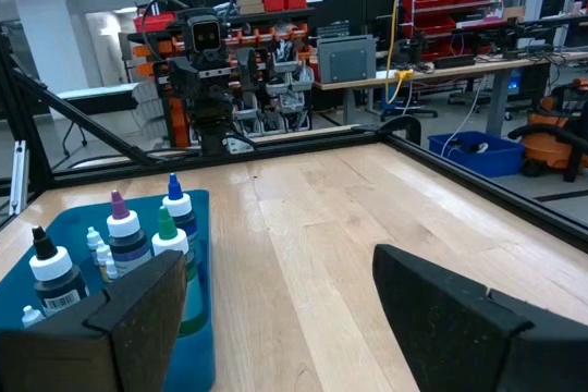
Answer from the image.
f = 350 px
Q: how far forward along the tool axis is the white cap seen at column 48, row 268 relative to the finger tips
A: 12.1 centimeters.
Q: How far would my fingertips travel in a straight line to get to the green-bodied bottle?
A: 18.4 centimeters.
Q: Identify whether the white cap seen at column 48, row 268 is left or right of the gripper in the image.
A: Left.
